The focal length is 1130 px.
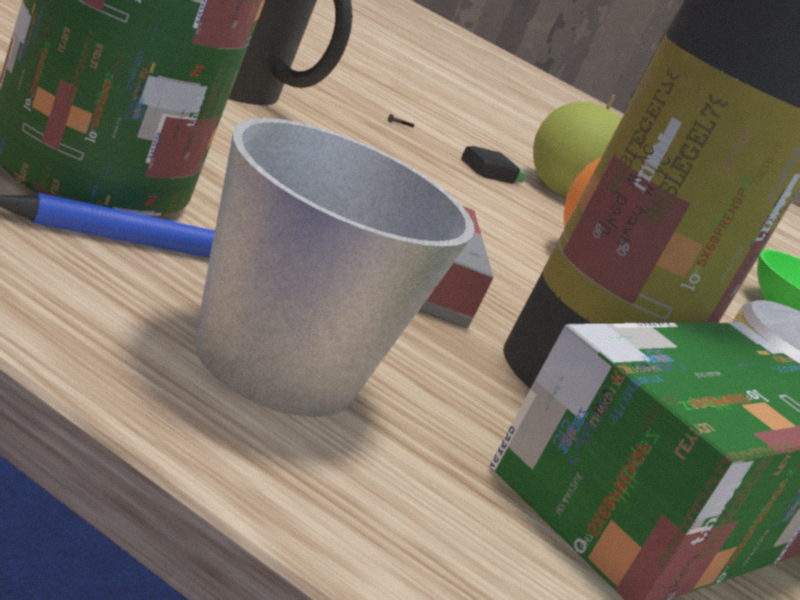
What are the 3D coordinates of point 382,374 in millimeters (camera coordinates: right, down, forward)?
(-7, 29, 431)

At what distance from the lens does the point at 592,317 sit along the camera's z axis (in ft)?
1.49

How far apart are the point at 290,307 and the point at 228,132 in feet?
0.90

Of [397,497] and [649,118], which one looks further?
[649,118]

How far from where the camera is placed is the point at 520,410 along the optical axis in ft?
1.29

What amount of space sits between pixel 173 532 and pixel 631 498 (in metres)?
0.14

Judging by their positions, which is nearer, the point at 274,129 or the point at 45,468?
the point at 45,468

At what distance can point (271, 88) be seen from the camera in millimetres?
671

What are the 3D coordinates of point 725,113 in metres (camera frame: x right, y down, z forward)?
(0.121, -0.069, 0.417)

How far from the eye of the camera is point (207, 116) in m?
0.45

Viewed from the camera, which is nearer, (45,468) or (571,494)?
(45,468)

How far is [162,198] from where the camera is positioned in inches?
17.92

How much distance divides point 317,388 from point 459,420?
0.07m

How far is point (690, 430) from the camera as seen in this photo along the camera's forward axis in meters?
0.35

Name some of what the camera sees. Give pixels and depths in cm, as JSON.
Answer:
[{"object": "marker", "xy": [110, 223], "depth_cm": 42.9}, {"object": "cup", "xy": [316, 267], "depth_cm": 34.4}]

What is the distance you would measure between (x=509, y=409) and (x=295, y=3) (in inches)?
12.07

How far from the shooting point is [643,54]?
393.9 cm

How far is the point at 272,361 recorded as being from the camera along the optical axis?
14.38 inches
